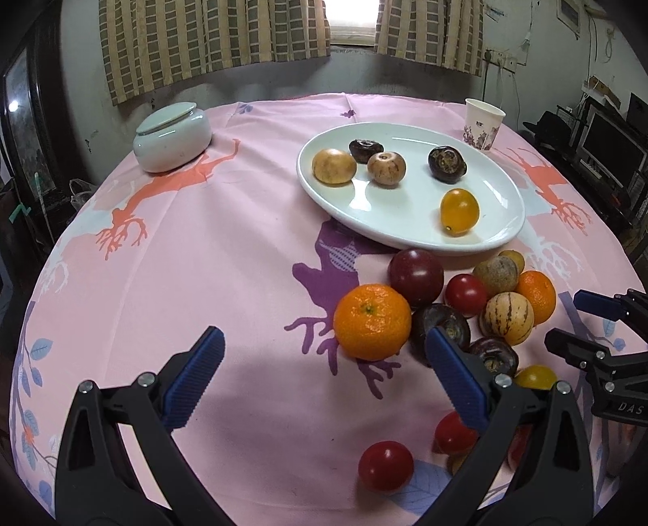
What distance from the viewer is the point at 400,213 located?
22.6cm

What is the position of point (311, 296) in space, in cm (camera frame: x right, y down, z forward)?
(-0.9, 2.9, 17.6)

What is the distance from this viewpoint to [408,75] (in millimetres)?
788

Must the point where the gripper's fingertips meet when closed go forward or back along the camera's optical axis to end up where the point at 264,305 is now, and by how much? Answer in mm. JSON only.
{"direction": "forward", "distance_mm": 41}

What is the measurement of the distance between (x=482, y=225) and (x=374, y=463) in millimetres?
226

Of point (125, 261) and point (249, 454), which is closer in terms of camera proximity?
point (249, 454)

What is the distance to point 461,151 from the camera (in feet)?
0.953

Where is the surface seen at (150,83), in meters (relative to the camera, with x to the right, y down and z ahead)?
(-0.649, -0.644, 0.584)

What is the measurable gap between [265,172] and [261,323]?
0.193 metres

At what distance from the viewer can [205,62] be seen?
2.046 feet

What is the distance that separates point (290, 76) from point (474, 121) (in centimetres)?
77.7

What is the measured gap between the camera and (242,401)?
0.128 m

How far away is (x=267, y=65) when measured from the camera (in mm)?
731

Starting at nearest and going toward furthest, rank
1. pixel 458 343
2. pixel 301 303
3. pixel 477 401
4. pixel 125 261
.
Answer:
pixel 477 401
pixel 458 343
pixel 301 303
pixel 125 261

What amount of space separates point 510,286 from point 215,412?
216mm

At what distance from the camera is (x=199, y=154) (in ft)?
1.116

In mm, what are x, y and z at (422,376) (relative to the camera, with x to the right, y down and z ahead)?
(62, 76, 136)

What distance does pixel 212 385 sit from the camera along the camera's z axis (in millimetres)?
133

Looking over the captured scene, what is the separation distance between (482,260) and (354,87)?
94.2 cm

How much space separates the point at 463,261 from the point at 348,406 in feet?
0.491

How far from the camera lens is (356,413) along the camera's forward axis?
0.408 feet

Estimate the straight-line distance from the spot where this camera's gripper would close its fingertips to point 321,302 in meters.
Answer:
0.042

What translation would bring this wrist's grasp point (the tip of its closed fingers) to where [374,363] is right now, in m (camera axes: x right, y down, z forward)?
(0.032, 0.033, 0.013)

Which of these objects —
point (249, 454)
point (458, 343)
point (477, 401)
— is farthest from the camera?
point (458, 343)

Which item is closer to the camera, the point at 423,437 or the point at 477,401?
the point at 477,401

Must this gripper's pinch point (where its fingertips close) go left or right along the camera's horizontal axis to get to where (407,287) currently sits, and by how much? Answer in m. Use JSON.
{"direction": "right", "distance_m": 0.053}

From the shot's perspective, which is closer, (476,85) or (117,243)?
(117,243)
